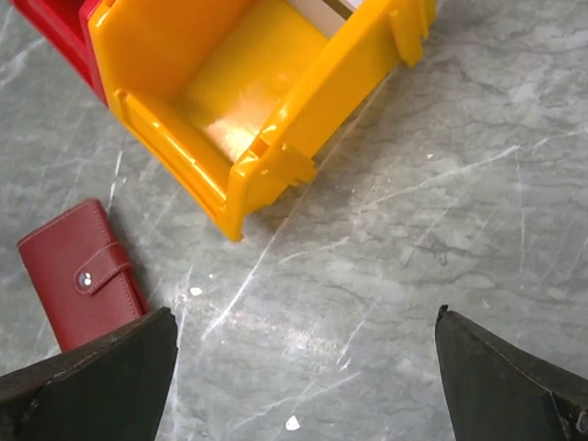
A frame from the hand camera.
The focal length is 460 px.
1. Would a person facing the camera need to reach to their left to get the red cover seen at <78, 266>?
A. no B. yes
A
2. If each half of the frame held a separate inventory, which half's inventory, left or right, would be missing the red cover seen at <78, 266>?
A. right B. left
A
